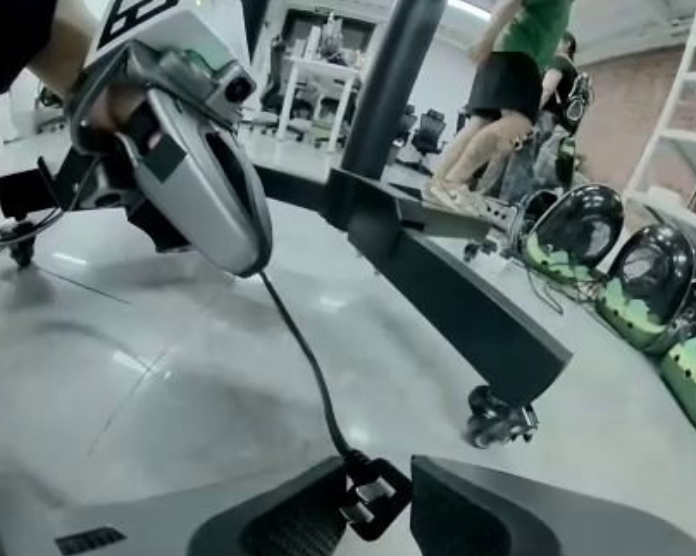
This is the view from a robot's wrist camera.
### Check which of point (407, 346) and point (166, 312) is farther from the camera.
point (407, 346)

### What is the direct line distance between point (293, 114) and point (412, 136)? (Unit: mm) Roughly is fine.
2953

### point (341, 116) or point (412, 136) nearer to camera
point (341, 116)

